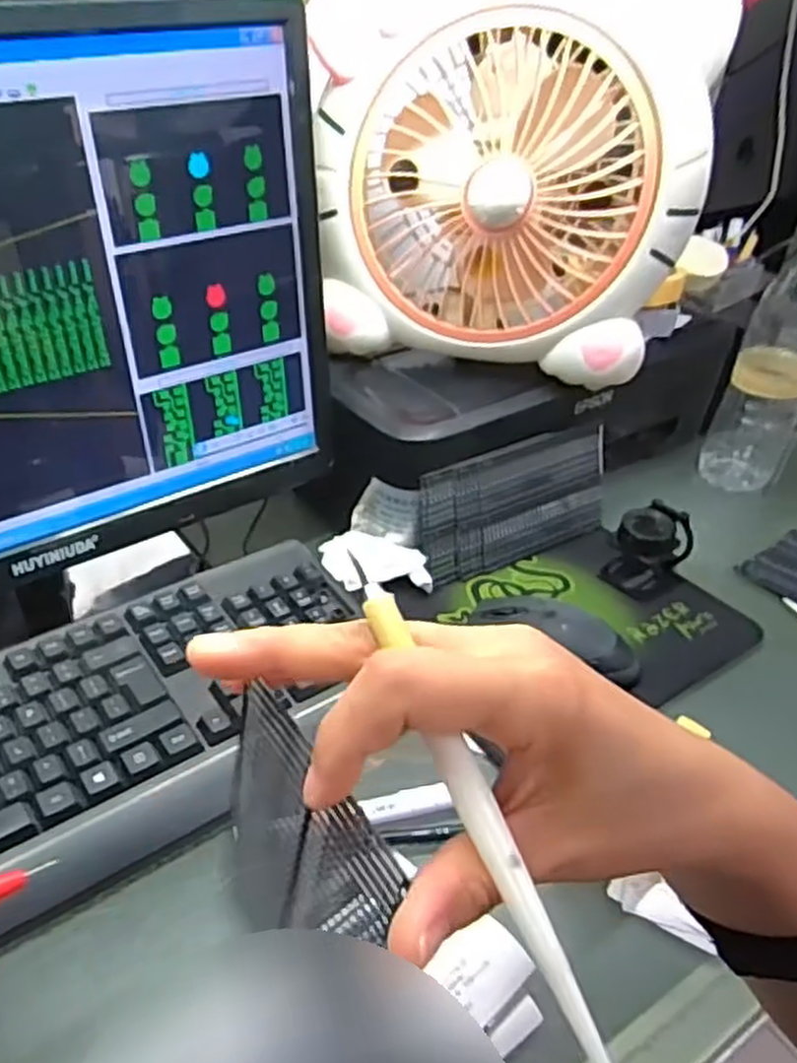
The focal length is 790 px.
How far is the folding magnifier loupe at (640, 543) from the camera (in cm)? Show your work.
Endpoints: (669, 506), (627, 595)
True span ≈ 7.7 cm
Apparent span = √((669 − 627)² + (595 − 506)²) = 98 px
Distance from the camera = focal length × true span / apparent span = 790 × 7.7 / 98 = 62.1 cm
